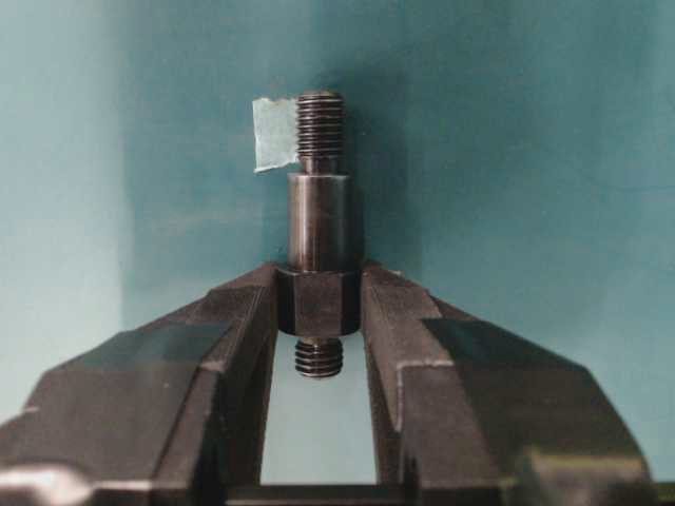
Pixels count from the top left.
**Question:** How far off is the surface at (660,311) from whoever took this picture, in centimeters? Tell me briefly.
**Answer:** It's 17.3 cm away.

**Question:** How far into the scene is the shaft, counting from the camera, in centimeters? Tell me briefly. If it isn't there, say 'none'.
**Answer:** Its depth is about 16.3 cm.

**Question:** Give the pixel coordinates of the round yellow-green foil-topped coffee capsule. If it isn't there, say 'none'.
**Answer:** none

